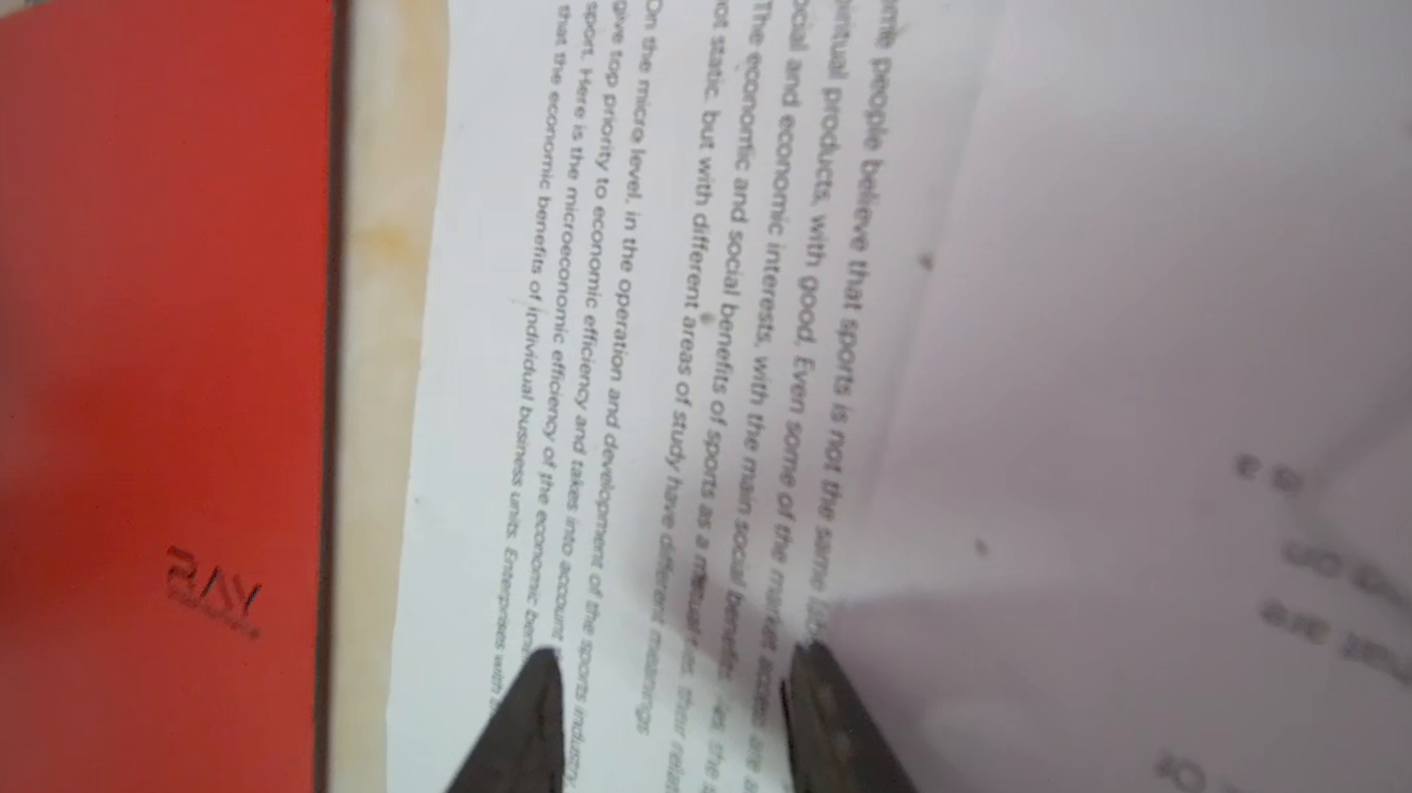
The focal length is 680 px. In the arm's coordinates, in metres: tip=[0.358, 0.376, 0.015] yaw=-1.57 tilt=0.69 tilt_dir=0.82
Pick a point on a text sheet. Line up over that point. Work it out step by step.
Text sheet: at (659, 217)
Where the gripper would land: (688, 669)
Error right in the image ≈ -0.006 m
Error up in the image ≈ 0.062 m
Image right, in the arm's axes = (cos(yaw), sin(yaw)) = (cos(-1.57), sin(-1.57)) = (0.001, -1.000)
Image up, in the arm's axes = (-sin(yaw), cos(yaw)) = (1.000, 0.001)
Move = error right * image right + error up * image up = -0.006 * (0.001, -1.000) + 0.062 * (1.000, 0.001) = (0.062, 0.006) m
Goal = tip + move = (0.358, 0.376) + (0.062, 0.006) = (0.420, 0.382) m
Length of the move = sqrt(0.062^2 + 0.006^2) = 0.062 m
Lined up to begin with (within 0.02 m)? 0.062 >= 0.02, so no
